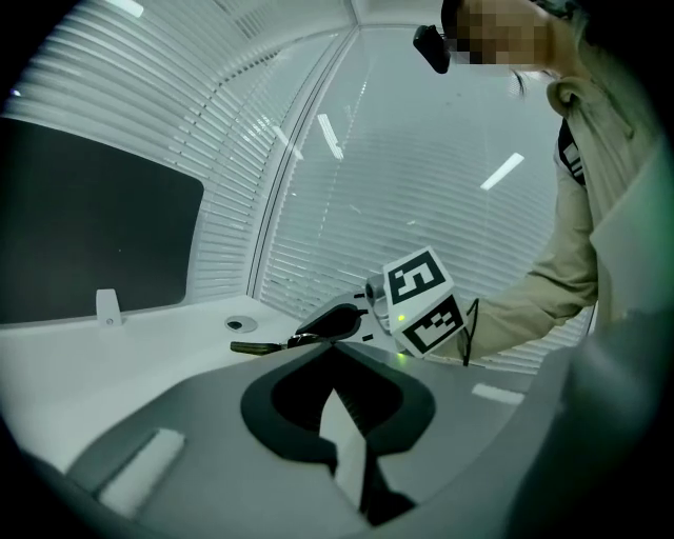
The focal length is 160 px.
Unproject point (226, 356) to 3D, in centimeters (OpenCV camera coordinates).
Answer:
(-16.8, 13.4, 19.4)

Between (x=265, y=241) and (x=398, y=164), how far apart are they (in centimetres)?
44.5

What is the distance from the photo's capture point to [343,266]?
1.363 feet

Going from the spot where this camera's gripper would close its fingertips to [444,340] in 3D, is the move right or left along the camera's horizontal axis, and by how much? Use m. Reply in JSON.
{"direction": "right", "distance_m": 0.094}

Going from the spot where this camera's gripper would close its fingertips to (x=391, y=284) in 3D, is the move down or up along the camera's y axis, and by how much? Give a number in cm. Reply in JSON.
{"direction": "up", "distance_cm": 3.7}

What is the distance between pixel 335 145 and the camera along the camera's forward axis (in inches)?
16.82

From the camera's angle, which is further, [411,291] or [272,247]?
[272,247]

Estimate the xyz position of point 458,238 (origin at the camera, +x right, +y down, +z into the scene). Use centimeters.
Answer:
(29.2, -7.3, 32.8)

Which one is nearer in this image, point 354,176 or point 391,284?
point 391,284

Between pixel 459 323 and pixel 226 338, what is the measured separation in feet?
1.09

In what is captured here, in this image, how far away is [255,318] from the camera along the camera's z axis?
1.077ft

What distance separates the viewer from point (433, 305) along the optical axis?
10.8 cm

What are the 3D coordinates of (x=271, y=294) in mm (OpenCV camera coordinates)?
(-214, 83, 485)

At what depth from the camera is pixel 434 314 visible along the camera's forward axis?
11.2 centimetres

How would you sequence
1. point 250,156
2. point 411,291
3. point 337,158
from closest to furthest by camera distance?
point 411,291
point 250,156
point 337,158

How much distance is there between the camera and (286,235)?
470 millimetres

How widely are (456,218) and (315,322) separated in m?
0.40

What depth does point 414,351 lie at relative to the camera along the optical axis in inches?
5.02

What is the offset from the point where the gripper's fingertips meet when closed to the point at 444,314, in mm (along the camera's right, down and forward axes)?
(80, -16, 3)

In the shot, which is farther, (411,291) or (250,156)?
(250,156)

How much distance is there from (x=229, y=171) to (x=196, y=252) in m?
0.21

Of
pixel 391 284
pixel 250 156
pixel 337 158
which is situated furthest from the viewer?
pixel 337 158

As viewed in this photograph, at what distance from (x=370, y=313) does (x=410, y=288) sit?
63mm

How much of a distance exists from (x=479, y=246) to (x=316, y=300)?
449 mm

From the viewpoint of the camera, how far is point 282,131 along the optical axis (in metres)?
0.40

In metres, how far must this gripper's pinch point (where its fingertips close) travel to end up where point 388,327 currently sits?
0.06

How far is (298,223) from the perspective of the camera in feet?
1.50
